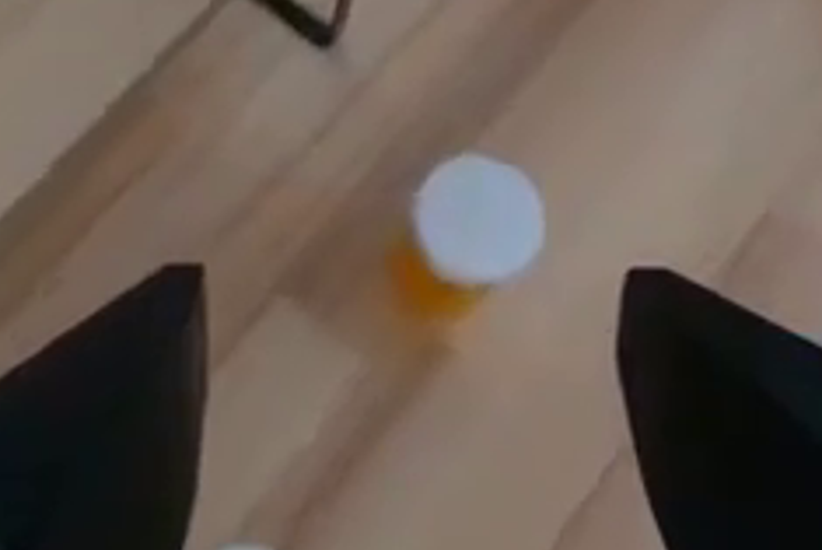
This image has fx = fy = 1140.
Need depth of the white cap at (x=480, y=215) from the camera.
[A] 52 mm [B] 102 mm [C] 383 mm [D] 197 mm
[C]
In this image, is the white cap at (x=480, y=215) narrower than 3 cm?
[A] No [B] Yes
[A]
